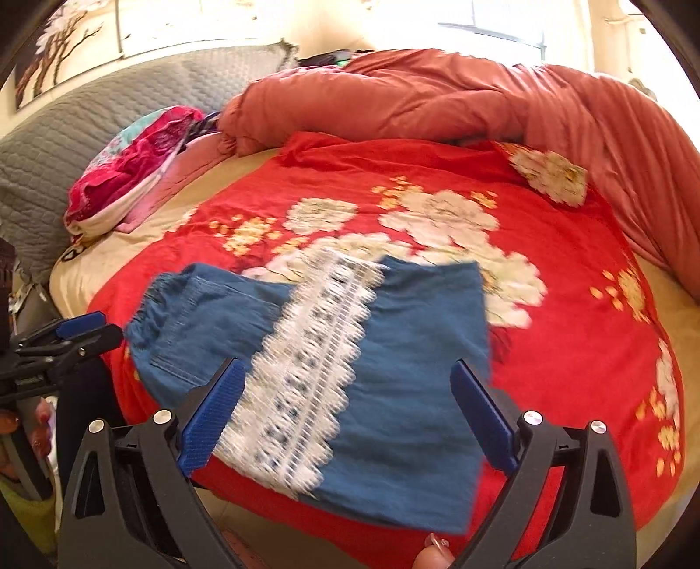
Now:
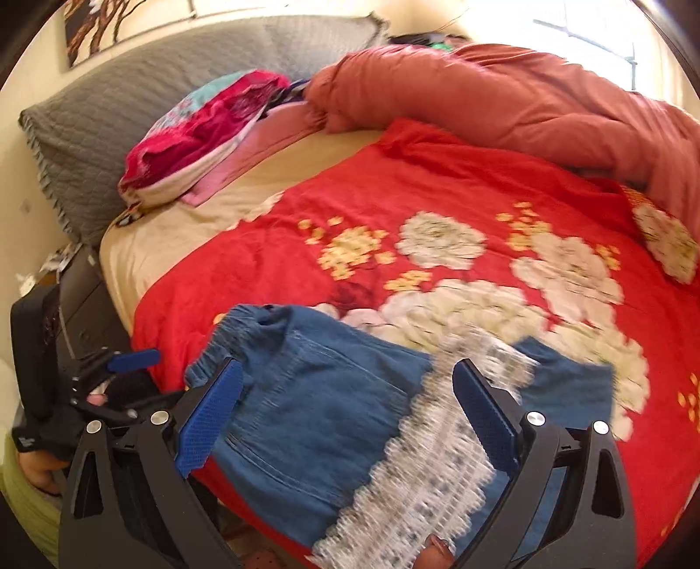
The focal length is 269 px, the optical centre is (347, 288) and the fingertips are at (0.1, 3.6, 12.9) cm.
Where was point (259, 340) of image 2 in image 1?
[172, 287]
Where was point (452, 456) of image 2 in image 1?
[312, 335]
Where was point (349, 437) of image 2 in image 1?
[237, 342]
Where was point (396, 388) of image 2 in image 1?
[270, 303]
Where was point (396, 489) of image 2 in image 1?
[270, 367]
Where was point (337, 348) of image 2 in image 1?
[227, 284]
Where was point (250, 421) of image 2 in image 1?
[166, 340]
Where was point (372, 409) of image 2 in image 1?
[253, 319]
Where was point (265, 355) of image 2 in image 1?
[176, 295]
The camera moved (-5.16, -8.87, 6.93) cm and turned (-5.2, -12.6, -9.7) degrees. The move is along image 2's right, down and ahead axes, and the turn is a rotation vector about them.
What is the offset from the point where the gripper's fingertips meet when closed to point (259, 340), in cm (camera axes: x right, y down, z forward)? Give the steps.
In image 1: (172, 287)
Lens distortion: too large to triangulate
Depth by eye ≈ 19.4 cm
Right of the camera ≈ -6.7 cm
Down from the camera ≈ 4.0 cm
Offset = (right, down, depth) - fingertips = (-6.7, 4.0, 19.4) - (0.1, 3.6, 12.9) = (-6.8, 0.4, 6.5) cm
Between the fingers? no
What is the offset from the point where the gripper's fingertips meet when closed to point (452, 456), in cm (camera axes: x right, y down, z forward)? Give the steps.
In image 1: (312, 335)
Lens distortion: too large to triangulate
Depth by eye ≈ 13.5 cm
Right of the camera ≈ 6.5 cm
Down from the camera ≈ 10.5 cm
Offset = (right, down, depth) - fingertips = (6.5, 10.5, 13.5) - (0.1, 3.6, 12.9) = (6.4, 6.9, 0.6) cm
Between the fingers? no
